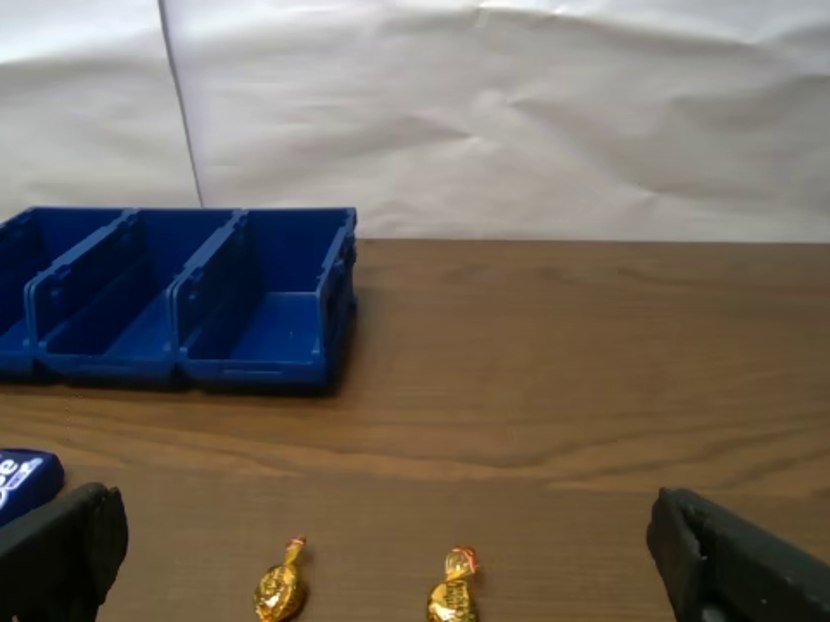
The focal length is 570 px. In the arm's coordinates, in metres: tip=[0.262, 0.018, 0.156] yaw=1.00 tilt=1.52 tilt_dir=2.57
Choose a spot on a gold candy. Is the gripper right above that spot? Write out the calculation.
Gold candy: at (279, 595)
Where the gripper would land: below the picture
Error right in the picture ≈ -0.059 m
Error up in the picture ≈ 0.083 m
Picture right, in the arm's axes = (cos(yaw), sin(yaw)) = (cos(1.00), sin(1.00)) = (0.540, 0.841)
Picture up, in the arm's axes = (-sin(yaw), cos(yaw)) = (-0.841, 0.540)
Move = error right × picture right + error up × picture up = -0.059 × (0.540, 0.841) + 0.083 × (-0.841, 0.540) = (-0.102, -0.005) m
Target = tip + move = (0.262, 0.018) + (-0.102, -0.005) = (0.160, 0.013) m
Length of the move = √((-0.102)² + (-0.005)²) = 0.102 m
Lined up (within 0.02 m)? 0.102 ≥ 0.02, so no
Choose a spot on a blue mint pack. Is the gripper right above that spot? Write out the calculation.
Blue mint pack: at (18, 481)
Where the gripper would land: below the picture
Error right in the picture ≈ -0.205 m
Error up in the picture ≈ 0.137 m
Picture right, in the arm's axes = (cos(yaw), sin(yaw)) = (cos(1.00), sin(1.00)) = (0.540, 0.841)
Picture up, in the arm's axes = (-sin(yaw), cos(yaw)) = (-0.841, 0.540)
Move = error right × picture right + error up × picture up = -0.205 × (0.540, 0.841) + 0.137 × (-0.841, 0.540) = (-0.226, -0.098) m
Target = tip + move = (0.262, 0.018) + (-0.226, -0.098) = (0.036, -0.080) m
Length of the move = √((-0.226)² + (-0.098)²) = 0.246 m
Lined up (within 0.02 m)? 0.246 ≥ 0.02, so no
